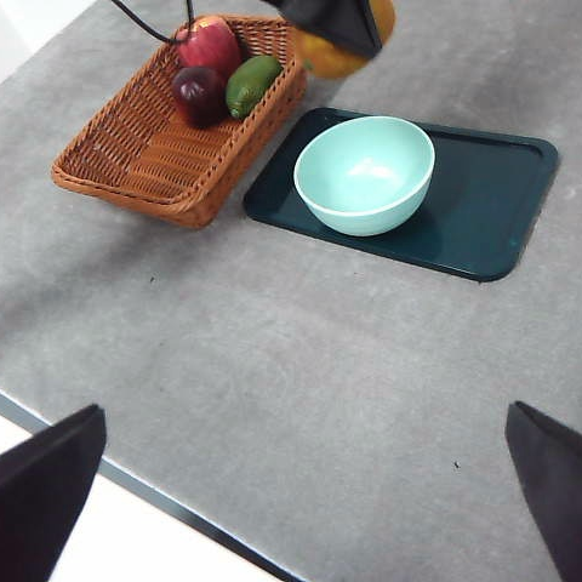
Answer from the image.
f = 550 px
which farther the red apple at column 211, row 45 vs the bowl at column 361, row 176:
red apple
estimated width of the green fruit at column 251, row 79 (mm):
42
depth reading for the green fruit at column 251, row 79 (mm):
571
real length of the green fruit at column 251, row 79 (mm):
73
the dark tray at column 469, row 229-the brown wicker basket at column 135, row 157 closer to camera:
dark tray
